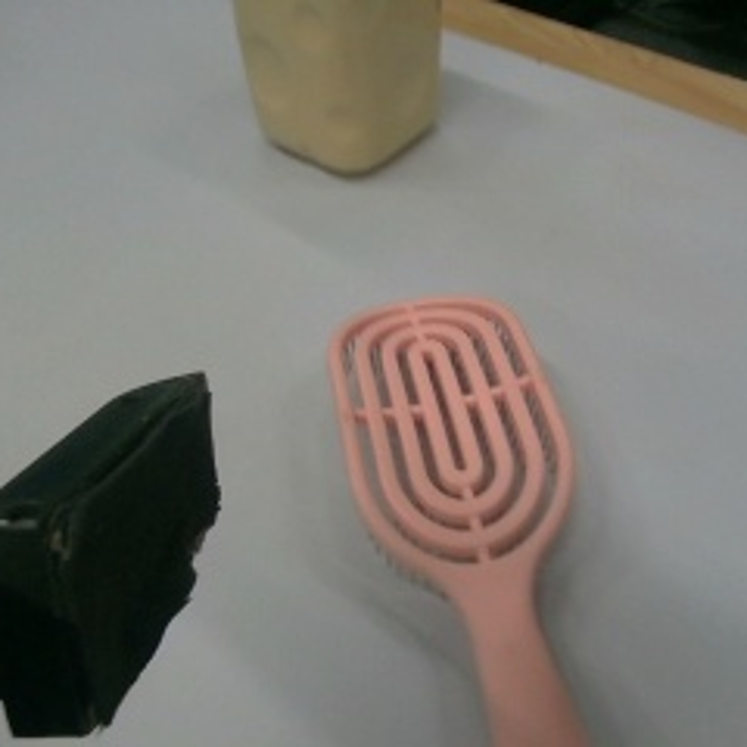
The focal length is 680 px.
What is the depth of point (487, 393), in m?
0.231
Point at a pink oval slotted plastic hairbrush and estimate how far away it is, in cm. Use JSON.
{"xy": [452, 427], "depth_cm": 22.9}
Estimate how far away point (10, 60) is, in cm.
44.9
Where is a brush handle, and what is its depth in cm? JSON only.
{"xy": [527, 695], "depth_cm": 18.1}
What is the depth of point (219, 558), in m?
0.230
